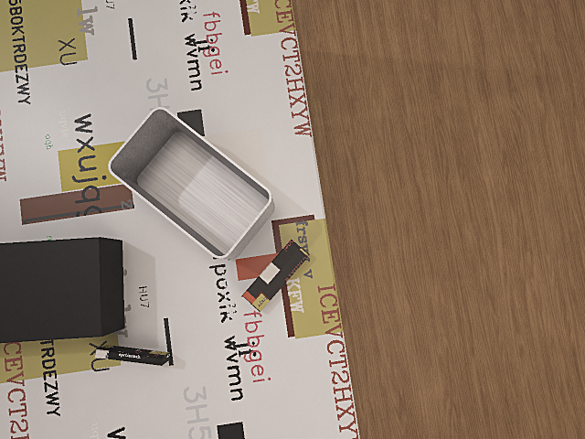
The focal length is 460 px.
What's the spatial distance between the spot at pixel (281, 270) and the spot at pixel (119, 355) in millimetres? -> roughly 143 millimeters
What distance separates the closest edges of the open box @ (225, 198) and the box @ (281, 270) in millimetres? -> roughly 24 millimeters
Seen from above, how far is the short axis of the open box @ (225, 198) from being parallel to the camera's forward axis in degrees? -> roughly 38°
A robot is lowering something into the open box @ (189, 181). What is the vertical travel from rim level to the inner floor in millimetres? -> roughly 57 millimeters
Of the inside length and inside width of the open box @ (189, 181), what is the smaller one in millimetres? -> roughly 59 millimeters
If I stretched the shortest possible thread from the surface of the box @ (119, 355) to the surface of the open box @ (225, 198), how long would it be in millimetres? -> roughly 90 millimeters
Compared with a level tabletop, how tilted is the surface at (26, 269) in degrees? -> roughly 0°
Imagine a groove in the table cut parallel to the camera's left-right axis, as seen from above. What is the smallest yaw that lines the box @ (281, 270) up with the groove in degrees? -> roughly 49°
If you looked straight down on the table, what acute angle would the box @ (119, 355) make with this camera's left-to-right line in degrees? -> roughly 7°
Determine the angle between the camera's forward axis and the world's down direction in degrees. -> roughly 6°
